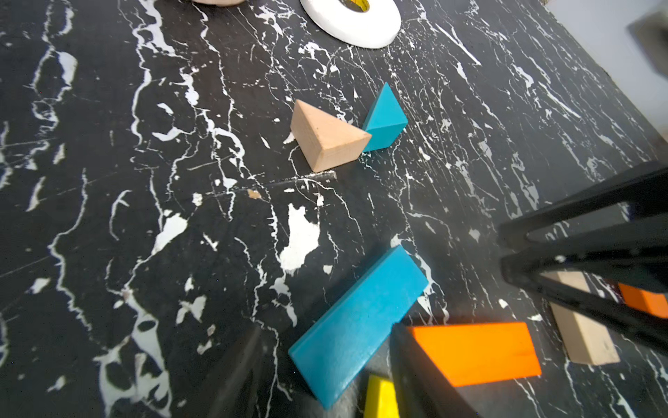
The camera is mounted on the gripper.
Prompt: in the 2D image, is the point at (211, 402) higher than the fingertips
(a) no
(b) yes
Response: a

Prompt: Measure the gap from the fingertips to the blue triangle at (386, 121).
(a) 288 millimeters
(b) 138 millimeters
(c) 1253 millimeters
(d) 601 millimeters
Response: b

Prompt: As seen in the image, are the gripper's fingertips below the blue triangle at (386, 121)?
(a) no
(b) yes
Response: b

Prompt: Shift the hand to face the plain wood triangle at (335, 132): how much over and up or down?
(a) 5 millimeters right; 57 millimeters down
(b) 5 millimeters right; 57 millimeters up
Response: b

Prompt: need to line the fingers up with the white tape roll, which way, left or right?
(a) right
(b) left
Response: a

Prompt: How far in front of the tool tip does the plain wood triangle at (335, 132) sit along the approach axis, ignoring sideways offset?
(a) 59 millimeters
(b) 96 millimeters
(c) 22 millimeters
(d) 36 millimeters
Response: b

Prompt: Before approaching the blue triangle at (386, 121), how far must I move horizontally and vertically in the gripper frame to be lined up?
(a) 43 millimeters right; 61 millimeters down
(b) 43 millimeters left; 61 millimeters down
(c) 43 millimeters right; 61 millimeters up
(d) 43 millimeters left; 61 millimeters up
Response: c

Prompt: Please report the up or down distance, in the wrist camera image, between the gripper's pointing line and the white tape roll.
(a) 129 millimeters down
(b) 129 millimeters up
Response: b

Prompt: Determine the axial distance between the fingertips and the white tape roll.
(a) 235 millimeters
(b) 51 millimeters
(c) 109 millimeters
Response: a

